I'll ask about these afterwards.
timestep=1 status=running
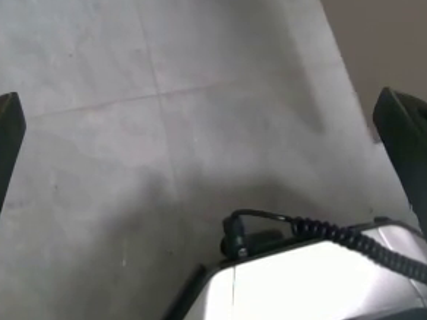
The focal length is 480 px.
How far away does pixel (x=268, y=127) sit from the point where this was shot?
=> About 84.5 cm
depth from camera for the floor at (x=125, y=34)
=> About 81.5 cm
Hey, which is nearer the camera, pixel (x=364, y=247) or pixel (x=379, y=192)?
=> Pixel (x=364, y=247)
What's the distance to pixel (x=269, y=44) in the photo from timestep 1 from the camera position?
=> About 86.9 cm
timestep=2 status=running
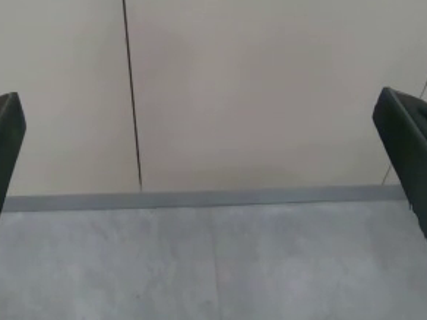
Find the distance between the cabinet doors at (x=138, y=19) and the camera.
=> About 56.1 cm
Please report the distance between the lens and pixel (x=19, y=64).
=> About 59.0 cm
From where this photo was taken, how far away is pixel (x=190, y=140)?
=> About 72.3 cm
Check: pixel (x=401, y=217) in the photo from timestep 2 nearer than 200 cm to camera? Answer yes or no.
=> Yes
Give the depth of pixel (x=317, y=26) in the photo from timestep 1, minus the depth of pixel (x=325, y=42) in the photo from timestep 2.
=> 27.6 cm
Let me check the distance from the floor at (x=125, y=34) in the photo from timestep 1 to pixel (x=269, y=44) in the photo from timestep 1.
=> About 26.0 cm
